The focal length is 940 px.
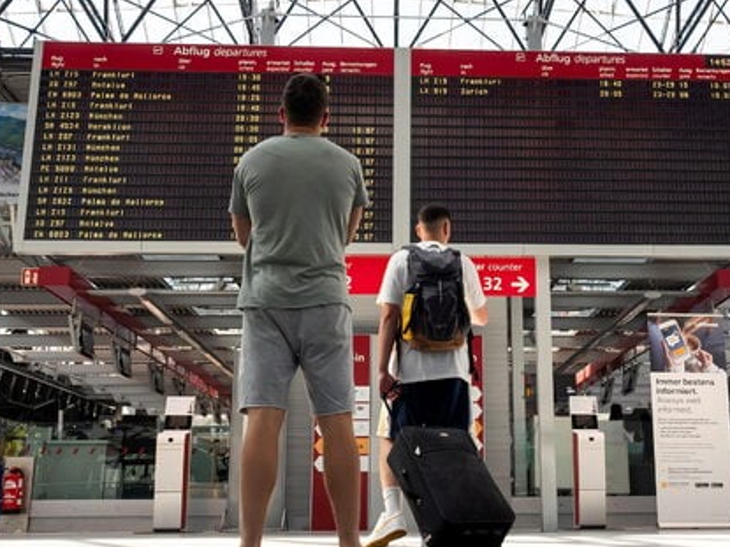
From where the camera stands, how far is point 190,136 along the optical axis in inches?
401

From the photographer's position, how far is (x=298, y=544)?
6327mm

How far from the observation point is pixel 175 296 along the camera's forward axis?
15.7 m

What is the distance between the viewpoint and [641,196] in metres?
9.91

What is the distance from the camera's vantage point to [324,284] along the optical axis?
3349mm

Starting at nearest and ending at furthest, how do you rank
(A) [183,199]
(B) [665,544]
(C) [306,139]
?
(C) [306,139] → (B) [665,544] → (A) [183,199]

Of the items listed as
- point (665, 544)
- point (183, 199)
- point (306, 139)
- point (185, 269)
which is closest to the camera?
point (306, 139)

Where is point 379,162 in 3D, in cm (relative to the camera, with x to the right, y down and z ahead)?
(16, -119, 1015)

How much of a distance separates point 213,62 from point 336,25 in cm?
634

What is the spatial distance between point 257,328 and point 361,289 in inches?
276

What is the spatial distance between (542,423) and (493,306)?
237 cm

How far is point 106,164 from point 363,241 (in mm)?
2820

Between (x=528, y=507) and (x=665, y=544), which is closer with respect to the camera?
(x=665, y=544)

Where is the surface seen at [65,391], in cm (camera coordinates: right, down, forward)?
(-1379, 546, 4519)

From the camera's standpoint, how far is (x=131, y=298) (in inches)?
632

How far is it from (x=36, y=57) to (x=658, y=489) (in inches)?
323

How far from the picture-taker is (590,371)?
23719mm

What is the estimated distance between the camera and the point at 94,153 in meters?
10.2

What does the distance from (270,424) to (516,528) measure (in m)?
8.54

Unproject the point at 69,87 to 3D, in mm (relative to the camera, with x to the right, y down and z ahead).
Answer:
(-3169, -2014, 10459)

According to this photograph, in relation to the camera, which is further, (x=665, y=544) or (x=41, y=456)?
(x=41, y=456)

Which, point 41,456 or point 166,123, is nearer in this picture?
point 166,123

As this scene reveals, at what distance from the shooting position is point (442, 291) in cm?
439
